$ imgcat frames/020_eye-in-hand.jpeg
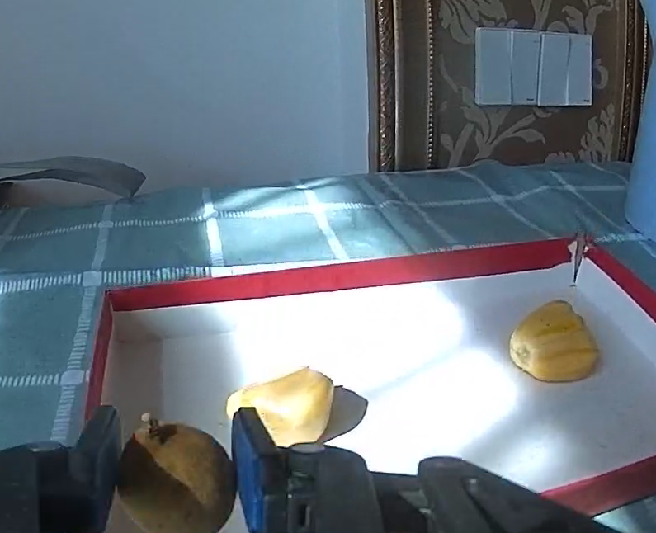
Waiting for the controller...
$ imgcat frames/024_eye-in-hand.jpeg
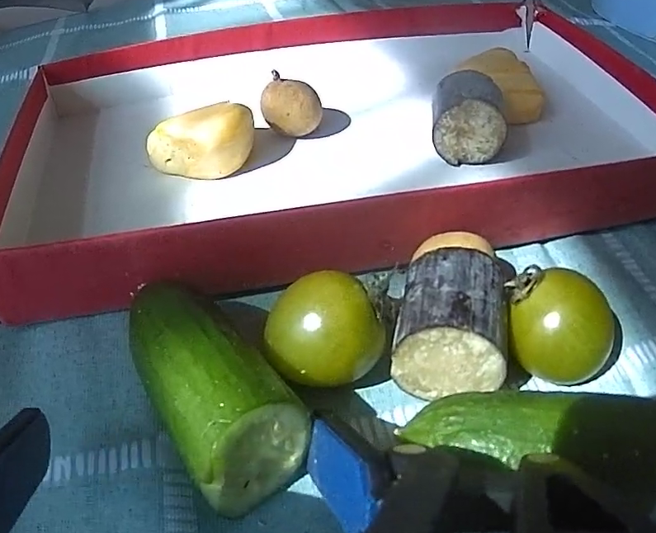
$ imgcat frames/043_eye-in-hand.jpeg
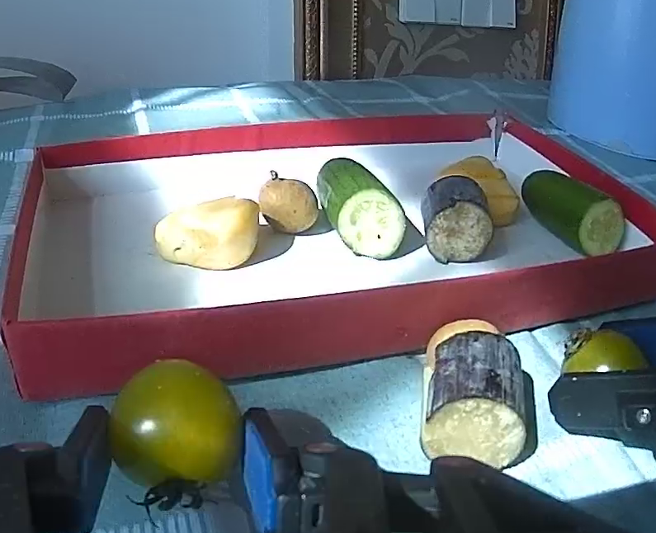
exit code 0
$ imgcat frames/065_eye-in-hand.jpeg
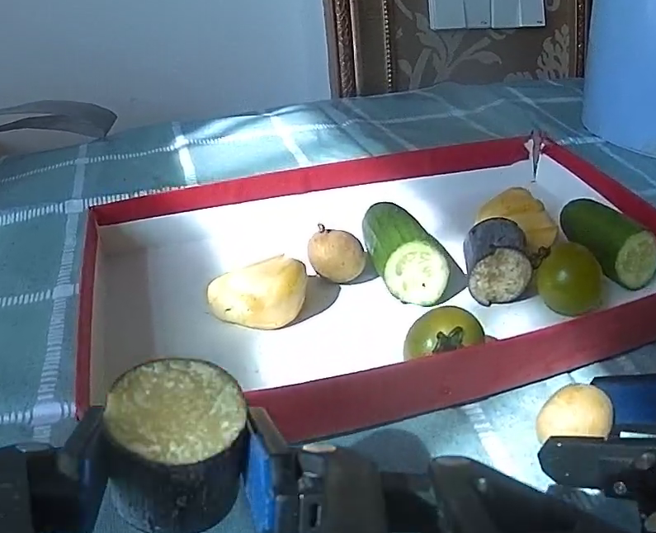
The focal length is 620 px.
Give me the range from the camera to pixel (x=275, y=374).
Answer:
approximately 10.4 in
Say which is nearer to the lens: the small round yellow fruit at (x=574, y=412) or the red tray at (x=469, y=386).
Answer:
the small round yellow fruit
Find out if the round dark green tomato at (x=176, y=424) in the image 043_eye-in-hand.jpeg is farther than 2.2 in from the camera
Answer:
yes
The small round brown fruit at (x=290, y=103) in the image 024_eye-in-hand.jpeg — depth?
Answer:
approximately 10.9 in
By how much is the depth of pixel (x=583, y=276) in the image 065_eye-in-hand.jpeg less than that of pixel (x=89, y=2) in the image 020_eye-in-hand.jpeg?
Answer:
12.2 in
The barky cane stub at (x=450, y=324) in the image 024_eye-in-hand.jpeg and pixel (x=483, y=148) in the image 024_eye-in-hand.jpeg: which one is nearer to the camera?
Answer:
the barky cane stub at (x=450, y=324) in the image 024_eye-in-hand.jpeg
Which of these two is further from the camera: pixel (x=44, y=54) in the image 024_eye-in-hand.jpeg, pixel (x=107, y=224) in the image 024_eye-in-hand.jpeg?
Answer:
pixel (x=44, y=54) in the image 024_eye-in-hand.jpeg
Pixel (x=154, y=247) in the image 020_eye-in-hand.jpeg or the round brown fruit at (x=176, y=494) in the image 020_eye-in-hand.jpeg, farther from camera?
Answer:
pixel (x=154, y=247) in the image 020_eye-in-hand.jpeg
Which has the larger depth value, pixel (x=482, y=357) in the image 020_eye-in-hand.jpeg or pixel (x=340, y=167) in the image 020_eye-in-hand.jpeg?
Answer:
pixel (x=340, y=167) in the image 020_eye-in-hand.jpeg
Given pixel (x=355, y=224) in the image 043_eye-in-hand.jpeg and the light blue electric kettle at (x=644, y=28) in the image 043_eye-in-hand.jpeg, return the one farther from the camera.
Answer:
the light blue electric kettle at (x=644, y=28) in the image 043_eye-in-hand.jpeg
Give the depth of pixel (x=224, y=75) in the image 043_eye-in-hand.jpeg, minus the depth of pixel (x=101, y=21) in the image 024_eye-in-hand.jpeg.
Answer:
9.7 in
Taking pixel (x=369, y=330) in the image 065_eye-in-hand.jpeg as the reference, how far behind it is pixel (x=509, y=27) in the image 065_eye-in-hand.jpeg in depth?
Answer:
approximately 16.9 in
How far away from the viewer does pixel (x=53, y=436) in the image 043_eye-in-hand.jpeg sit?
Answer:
approximately 7.2 in
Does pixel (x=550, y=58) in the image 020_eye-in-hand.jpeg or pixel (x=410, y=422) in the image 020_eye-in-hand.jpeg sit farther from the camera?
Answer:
pixel (x=550, y=58) in the image 020_eye-in-hand.jpeg
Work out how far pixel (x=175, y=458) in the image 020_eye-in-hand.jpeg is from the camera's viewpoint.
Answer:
approximately 4.8 in
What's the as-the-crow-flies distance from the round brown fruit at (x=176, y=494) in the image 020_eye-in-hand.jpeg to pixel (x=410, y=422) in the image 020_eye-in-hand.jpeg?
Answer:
approximately 7.3 in
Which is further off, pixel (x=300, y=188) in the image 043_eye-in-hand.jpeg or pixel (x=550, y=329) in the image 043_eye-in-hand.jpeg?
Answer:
pixel (x=300, y=188) in the image 043_eye-in-hand.jpeg
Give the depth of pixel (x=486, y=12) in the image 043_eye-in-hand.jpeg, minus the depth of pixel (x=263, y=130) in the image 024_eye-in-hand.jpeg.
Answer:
17.0 in
